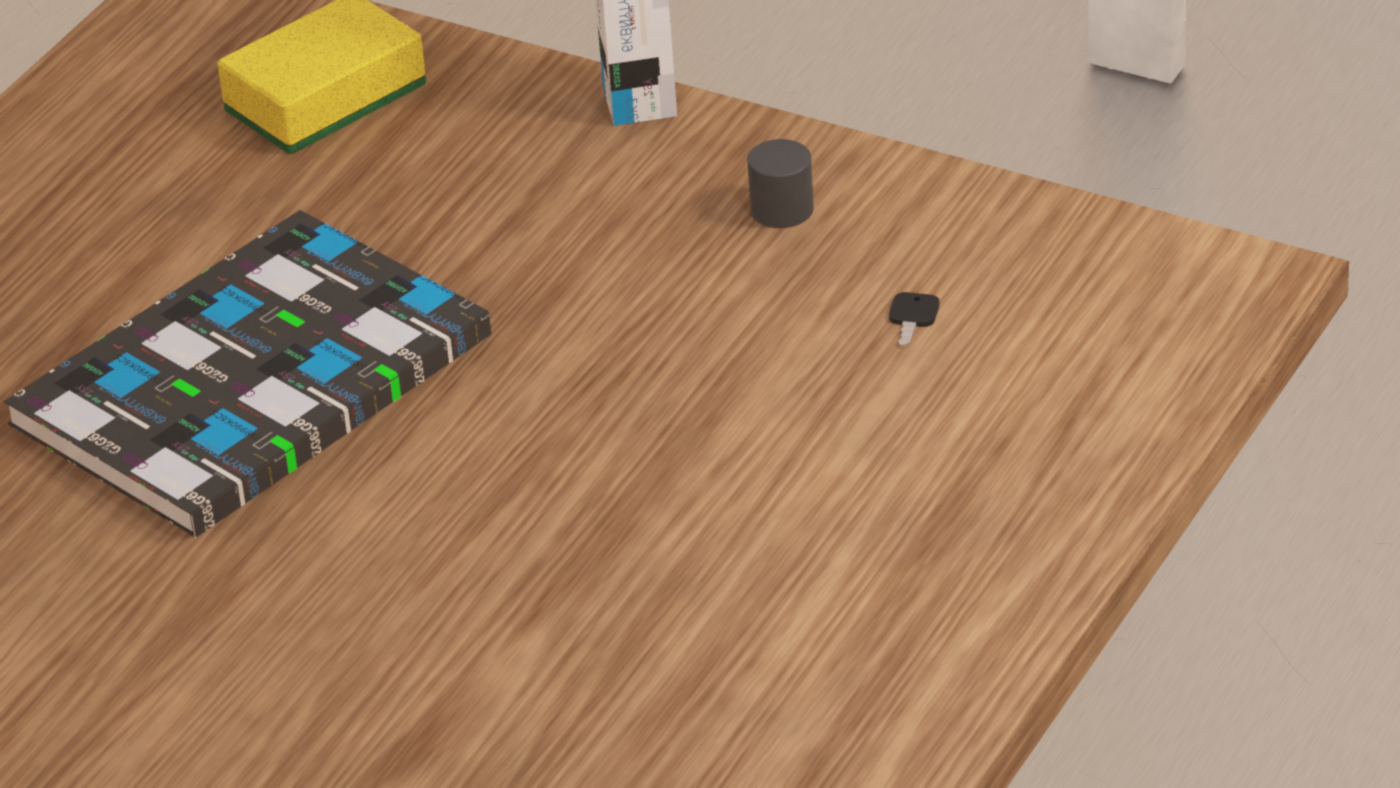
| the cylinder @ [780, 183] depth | 2.79 m |
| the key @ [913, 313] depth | 2.74 m |
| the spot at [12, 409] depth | 2.70 m |
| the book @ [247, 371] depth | 2.71 m |
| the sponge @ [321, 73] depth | 2.91 m |
